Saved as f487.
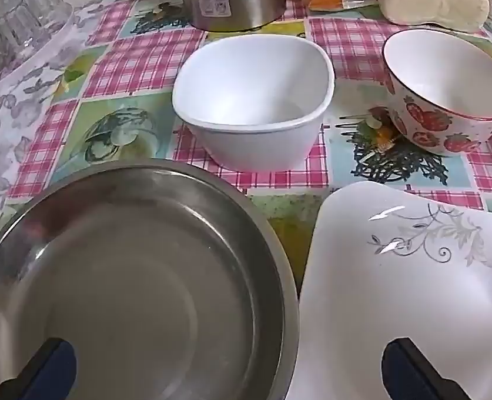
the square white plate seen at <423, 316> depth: 8 inches
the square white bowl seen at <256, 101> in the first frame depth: 12 inches
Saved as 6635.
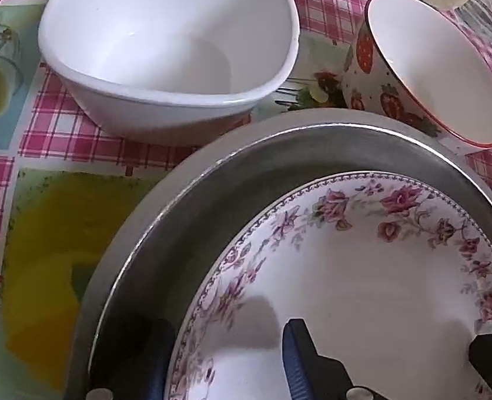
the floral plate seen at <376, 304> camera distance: 6 inches
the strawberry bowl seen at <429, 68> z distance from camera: 9 inches
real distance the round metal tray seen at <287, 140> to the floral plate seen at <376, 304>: 3 inches
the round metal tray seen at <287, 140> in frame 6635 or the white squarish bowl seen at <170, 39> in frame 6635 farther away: the white squarish bowl
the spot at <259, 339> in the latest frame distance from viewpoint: 5 inches
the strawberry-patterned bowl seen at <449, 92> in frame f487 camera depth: 11 inches
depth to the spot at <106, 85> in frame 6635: 5 inches
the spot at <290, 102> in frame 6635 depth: 8 inches
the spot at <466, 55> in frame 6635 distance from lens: 8 inches
